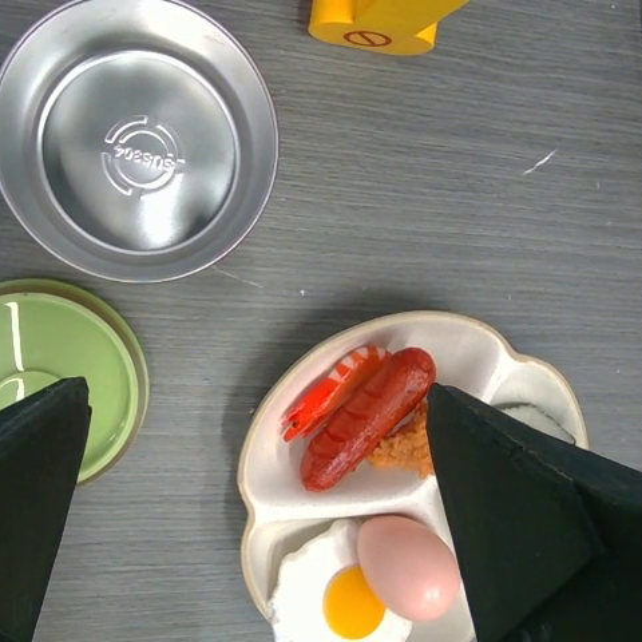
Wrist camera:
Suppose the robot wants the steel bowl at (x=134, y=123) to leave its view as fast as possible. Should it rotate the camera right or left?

right

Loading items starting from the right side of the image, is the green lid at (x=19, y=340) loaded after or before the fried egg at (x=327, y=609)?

after

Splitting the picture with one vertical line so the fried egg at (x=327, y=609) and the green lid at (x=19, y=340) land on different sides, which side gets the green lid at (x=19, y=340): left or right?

left

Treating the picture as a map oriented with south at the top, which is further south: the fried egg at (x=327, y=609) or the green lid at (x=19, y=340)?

the green lid

